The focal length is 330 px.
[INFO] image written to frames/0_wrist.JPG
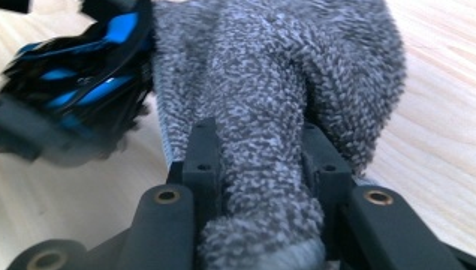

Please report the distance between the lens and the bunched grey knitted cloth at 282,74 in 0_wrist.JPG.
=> 0.094 m
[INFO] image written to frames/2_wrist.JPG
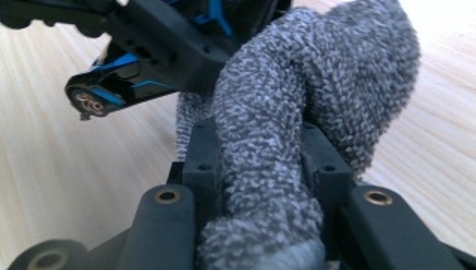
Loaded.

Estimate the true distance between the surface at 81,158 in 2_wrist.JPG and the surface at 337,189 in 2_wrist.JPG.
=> 0.218 m
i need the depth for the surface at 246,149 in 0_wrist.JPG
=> 0.084 m
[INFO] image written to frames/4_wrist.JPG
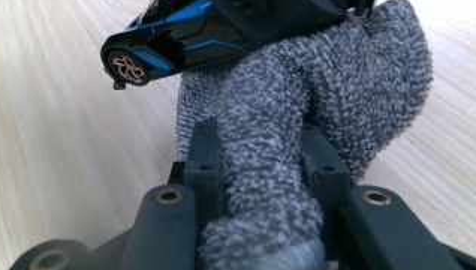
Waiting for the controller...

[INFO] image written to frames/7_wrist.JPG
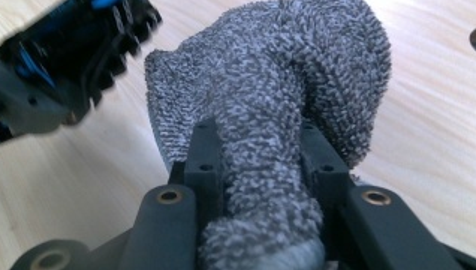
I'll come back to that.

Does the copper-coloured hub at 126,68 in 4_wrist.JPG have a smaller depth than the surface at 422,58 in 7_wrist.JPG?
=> yep
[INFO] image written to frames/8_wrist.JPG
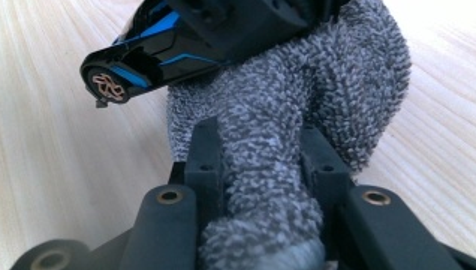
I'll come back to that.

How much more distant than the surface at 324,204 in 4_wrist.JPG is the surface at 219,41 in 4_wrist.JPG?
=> 0.041 m
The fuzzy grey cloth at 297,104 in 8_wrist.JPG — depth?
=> 0.089 m
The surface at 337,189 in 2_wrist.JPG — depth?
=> 0.076 m
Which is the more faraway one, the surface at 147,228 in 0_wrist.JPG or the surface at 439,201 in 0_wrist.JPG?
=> the surface at 439,201 in 0_wrist.JPG
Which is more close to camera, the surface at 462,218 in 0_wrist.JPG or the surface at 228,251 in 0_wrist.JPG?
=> the surface at 228,251 in 0_wrist.JPG
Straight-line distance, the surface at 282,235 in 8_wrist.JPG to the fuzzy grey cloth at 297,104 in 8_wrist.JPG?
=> 0.038 m
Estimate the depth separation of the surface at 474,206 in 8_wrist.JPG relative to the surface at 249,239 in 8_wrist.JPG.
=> 0.102 m
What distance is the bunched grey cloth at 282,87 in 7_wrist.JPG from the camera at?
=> 0.089 m
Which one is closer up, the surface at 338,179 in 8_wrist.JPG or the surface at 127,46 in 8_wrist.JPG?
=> the surface at 338,179 in 8_wrist.JPG
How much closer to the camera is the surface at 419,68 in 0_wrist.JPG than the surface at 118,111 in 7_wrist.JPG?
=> 0.036 m
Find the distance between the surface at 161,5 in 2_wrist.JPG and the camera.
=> 0.102 m
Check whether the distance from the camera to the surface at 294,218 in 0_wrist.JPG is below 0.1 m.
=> yep
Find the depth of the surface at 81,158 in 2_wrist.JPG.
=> 0.242 m
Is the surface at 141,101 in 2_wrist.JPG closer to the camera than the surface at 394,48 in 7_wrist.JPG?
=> yep
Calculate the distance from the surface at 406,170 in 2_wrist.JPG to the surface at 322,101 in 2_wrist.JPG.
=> 0.144 m
